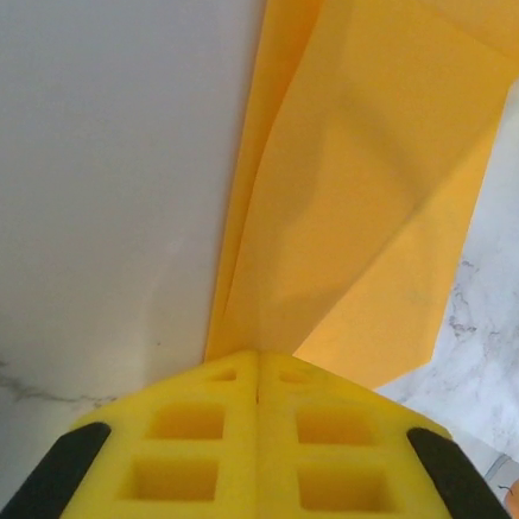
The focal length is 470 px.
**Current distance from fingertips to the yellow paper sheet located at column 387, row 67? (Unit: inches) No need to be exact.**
It measures 3 inches.

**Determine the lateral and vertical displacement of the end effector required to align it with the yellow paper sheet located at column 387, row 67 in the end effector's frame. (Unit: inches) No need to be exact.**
You'd move 1 inch to the right and 2 inches up.

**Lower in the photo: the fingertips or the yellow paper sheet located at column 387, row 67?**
The fingertips are lower in the photo.

